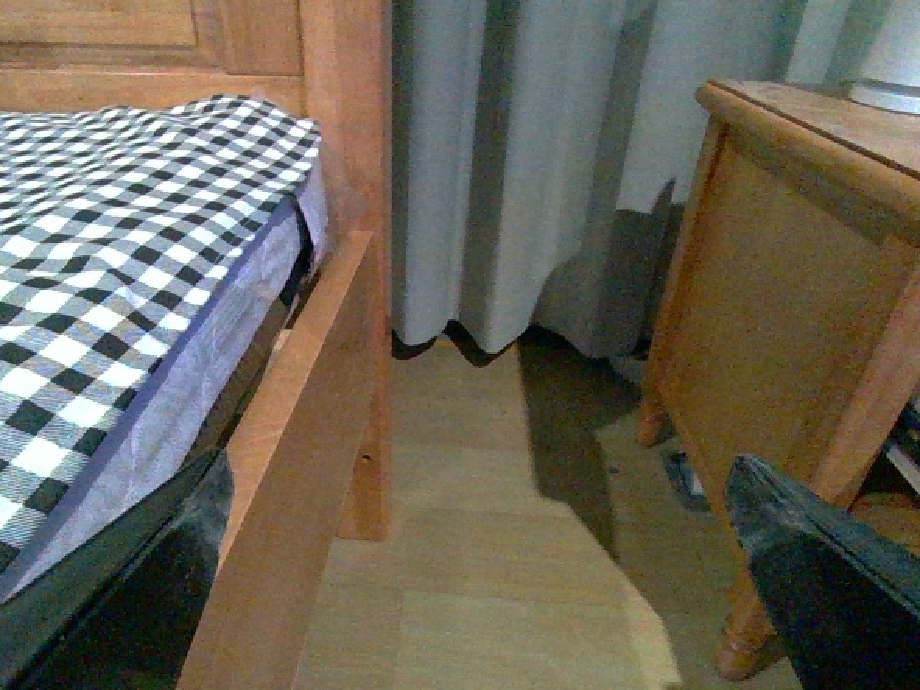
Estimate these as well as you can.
- The checked cover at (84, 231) is how far from the camera? Use inches. A rough figure will do.
- 11in
- I need to line up with the checked cover. How far sideways? Use inches. A rough figure will do.
- Left 6in
